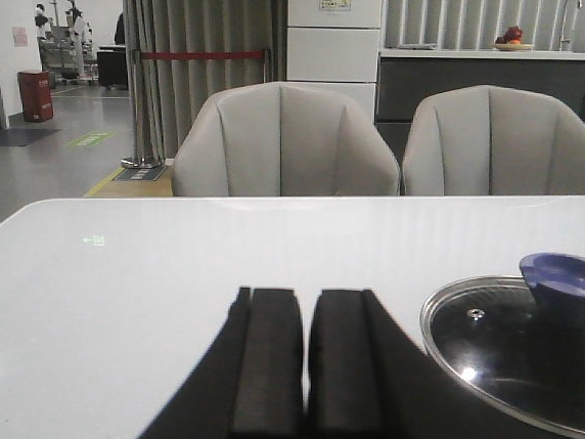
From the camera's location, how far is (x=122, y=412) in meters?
0.384

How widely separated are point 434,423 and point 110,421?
359 mm

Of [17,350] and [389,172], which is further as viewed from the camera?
[389,172]

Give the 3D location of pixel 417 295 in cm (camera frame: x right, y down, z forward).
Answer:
(13.9, 8.4, 55.4)

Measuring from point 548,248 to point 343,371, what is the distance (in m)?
0.681

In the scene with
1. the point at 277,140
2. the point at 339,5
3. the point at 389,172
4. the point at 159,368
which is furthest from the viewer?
the point at 339,5

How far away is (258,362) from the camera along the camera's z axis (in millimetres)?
89

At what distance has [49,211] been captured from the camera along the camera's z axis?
2.493 ft

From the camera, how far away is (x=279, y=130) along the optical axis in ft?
3.783

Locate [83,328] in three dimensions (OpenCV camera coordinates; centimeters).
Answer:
(-19.9, 10.4, 49.0)

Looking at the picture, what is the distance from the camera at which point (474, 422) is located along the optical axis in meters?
0.073

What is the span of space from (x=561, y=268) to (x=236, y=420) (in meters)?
0.304

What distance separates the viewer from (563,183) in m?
1.123

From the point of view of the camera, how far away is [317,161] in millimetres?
1135

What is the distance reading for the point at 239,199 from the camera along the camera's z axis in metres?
0.857

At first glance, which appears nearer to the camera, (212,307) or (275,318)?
(275,318)

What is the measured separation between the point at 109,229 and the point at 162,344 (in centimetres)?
29.6

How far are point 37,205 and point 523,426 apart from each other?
0.823 metres

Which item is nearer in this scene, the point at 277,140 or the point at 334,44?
the point at 277,140

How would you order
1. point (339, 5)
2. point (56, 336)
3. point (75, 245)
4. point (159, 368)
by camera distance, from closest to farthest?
point (159, 368) → point (56, 336) → point (75, 245) → point (339, 5)

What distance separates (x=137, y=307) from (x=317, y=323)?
0.458 metres

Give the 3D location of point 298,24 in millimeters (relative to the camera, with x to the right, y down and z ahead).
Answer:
(35, -1199, 3056)

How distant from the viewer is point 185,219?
0.757 m
